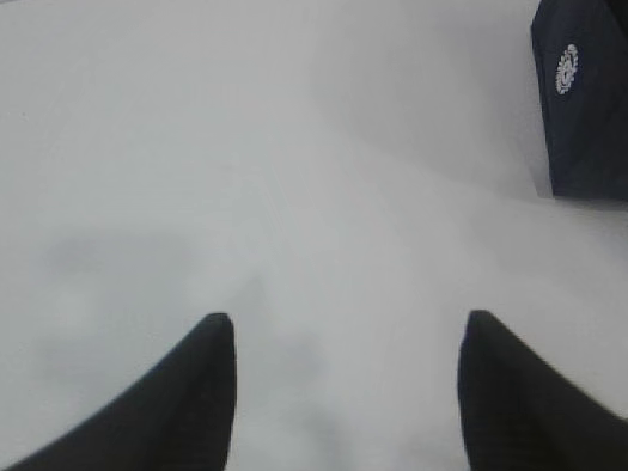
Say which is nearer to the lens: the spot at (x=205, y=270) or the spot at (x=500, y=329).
the spot at (x=500, y=329)
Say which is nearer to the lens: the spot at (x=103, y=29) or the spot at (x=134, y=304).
the spot at (x=134, y=304)
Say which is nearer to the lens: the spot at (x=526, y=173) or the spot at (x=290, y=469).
the spot at (x=290, y=469)
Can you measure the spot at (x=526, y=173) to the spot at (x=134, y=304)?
315 mm
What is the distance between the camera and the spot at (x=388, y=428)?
369 mm
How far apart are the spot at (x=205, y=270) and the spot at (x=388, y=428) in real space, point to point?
174 mm
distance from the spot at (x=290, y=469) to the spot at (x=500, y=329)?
288 mm
